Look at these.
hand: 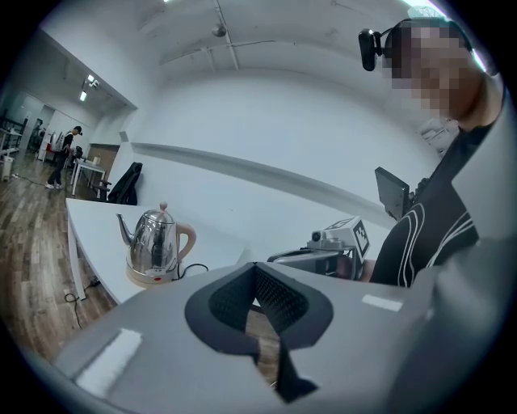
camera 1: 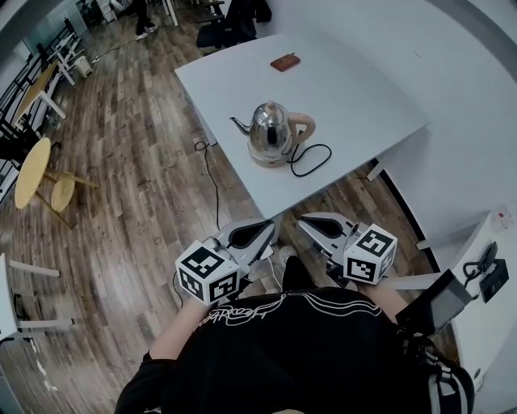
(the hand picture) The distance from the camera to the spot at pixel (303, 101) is 103 centimeters.
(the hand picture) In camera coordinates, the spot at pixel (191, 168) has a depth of 126 centimeters.
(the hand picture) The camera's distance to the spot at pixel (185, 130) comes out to 117 centimeters.
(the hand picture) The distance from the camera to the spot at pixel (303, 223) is 106 centimeters.
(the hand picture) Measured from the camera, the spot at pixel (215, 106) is 115 centimeters away.
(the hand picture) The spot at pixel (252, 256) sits 109 centimeters from the camera.
